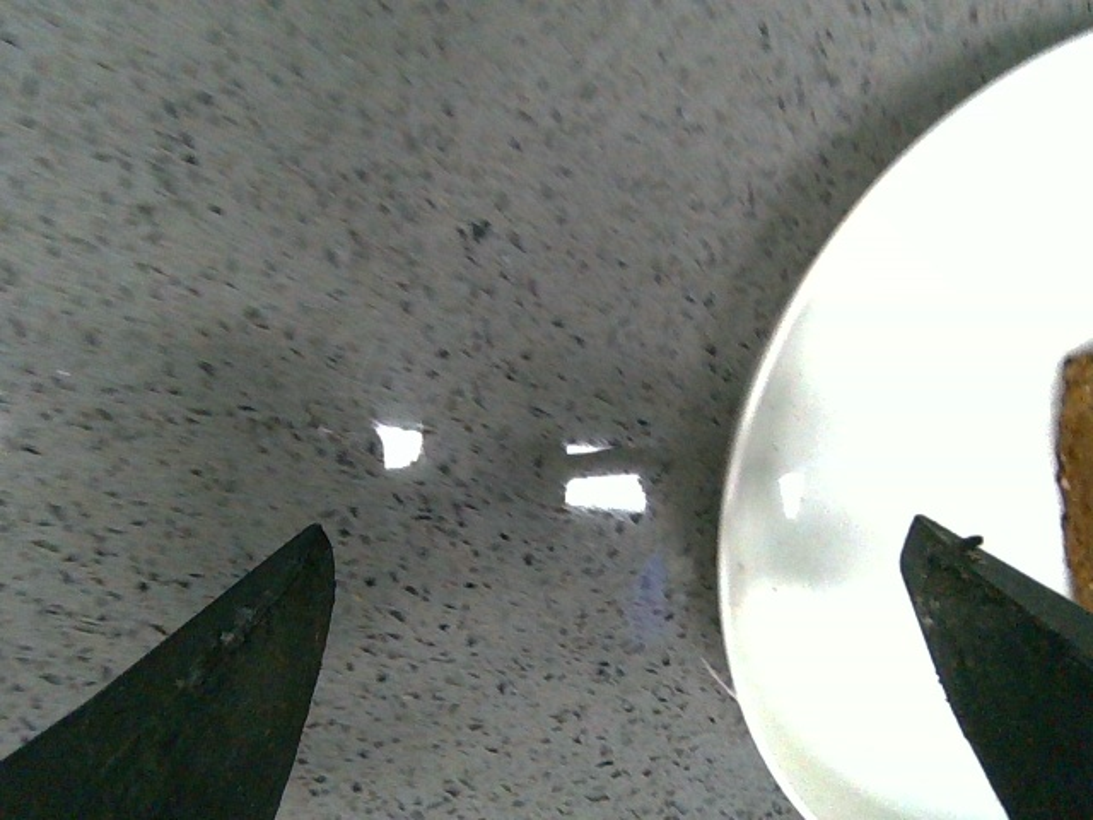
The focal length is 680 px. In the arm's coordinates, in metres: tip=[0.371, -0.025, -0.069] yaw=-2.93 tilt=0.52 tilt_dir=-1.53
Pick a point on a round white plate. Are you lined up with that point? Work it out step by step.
Round white plate: at (900, 402)
Spot straight below the gripper: (579, 511)
Error right in the image: about 0.064 m
Error up in the image: about 0.023 m
Image right, in the arm's axes = (cos(yaw), sin(yaw)) = (cos(-2.93), sin(-2.93)) = (-0.978, -0.210)
Image up, in the arm's axes = (-sin(yaw), cos(yaw)) = (0.210, -0.978)
Move = error right * image right + error up * image up = 0.064 * (-0.978, -0.210) + 0.023 * (0.210, -0.978) = (-0.058, -0.036) m
New position = tip + move = (0.371, -0.025) + (-0.058, -0.036) = (0.313, -0.061) m
Length of the move = sqrt((-0.058)^2 + (-0.036)^2) = 0.068 m
Lined up (within 0.02 m)? 0.068 >= 0.02, so no
